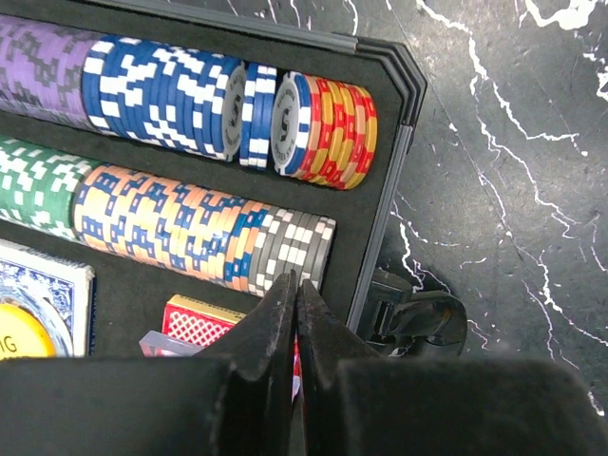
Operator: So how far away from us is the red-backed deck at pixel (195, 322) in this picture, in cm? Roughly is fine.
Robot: 18 centimeters
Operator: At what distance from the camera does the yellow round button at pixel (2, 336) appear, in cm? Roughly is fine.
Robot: 19 centimeters
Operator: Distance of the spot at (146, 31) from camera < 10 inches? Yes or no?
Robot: yes
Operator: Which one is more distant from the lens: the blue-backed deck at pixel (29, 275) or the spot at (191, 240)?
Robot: the blue-backed deck at pixel (29, 275)
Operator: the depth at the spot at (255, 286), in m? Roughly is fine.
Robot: 0.16 meters
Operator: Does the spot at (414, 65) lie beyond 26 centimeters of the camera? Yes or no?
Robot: no
